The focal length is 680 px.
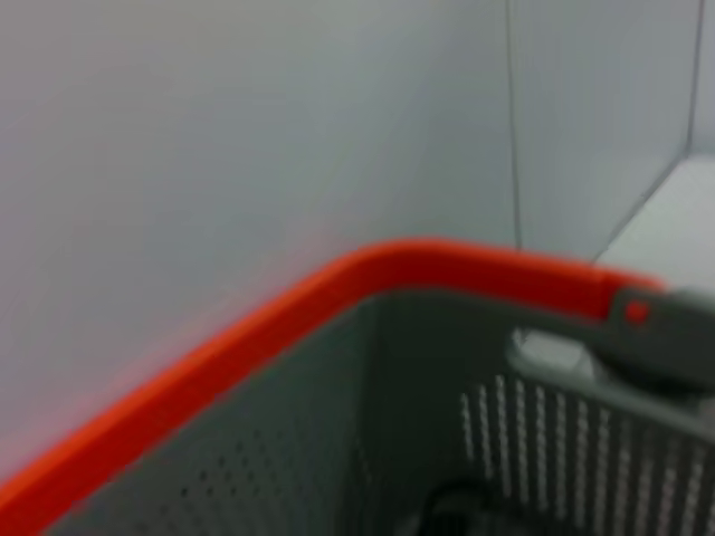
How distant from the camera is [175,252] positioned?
0.272 metres

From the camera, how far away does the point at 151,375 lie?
0.274m

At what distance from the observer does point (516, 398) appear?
330 mm

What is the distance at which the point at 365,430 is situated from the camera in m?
0.358

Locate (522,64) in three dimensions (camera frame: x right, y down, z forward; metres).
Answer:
(0.109, -0.133, 0.437)

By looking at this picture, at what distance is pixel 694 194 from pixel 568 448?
449mm

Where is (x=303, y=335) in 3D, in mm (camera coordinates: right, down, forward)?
(-22, 29, 309)

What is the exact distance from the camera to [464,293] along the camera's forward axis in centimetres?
31.4

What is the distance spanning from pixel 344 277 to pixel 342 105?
8.2cm

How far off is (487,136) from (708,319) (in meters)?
0.209

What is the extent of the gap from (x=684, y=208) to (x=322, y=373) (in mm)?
485

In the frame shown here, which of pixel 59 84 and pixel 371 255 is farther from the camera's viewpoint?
pixel 371 255

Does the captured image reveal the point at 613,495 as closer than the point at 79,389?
No

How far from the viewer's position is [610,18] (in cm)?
51.8

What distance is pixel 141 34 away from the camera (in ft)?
0.782

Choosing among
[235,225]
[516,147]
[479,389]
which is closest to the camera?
[235,225]

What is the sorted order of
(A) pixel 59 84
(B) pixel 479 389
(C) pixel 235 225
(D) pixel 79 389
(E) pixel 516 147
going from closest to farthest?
(A) pixel 59 84
(D) pixel 79 389
(C) pixel 235 225
(B) pixel 479 389
(E) pixel 516 147

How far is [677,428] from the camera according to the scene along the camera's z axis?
28.4 cm

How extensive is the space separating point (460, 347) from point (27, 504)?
0.639 feet

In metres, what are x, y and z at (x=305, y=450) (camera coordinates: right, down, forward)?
(-0.022, 0.086, 0.330)

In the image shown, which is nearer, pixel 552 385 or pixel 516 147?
pixel 552 385

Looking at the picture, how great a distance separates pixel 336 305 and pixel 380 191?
0.242 ft

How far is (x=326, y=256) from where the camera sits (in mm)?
338
